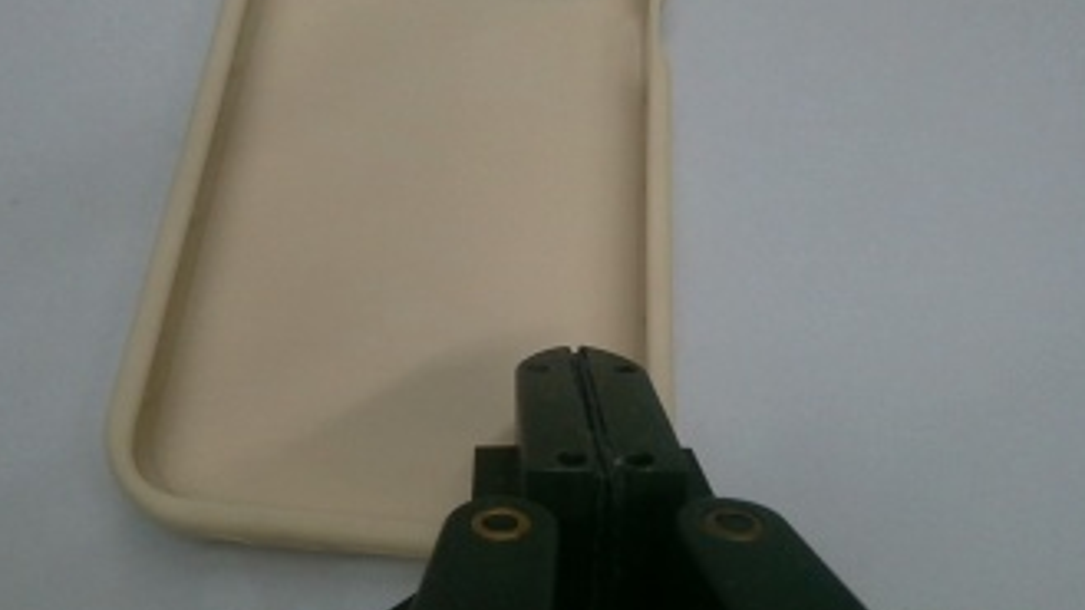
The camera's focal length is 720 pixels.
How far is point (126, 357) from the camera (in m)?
0.108
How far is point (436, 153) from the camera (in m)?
0.126
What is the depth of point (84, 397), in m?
0.109
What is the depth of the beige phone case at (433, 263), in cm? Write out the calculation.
Real size ≈ 8.5 cm
Edge pixels: (153, 263), (667, 263)
Apparent size = 667 - 153 = 514 px
Depth = focal length · real size / apparent size = 720 · 8.5 / 514 = 11.9 cm
